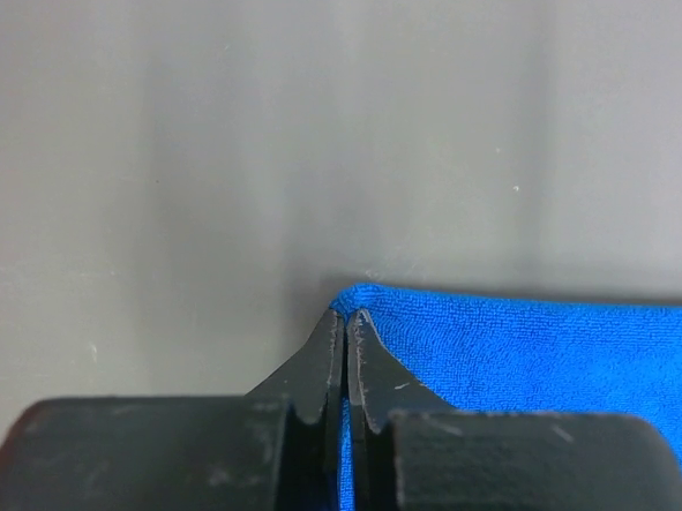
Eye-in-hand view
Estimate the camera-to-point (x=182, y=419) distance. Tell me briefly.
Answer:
That's 33 mm.
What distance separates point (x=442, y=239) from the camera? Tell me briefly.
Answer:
Looks like 156 mm.
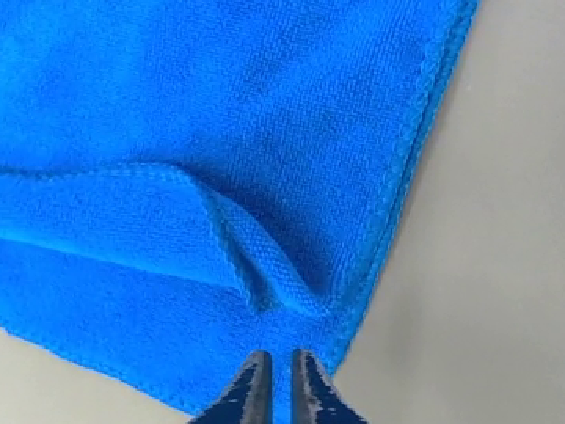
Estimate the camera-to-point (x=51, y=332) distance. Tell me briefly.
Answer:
That's 214 mm.
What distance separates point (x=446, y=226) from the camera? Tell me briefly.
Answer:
Looks like 177 mm.
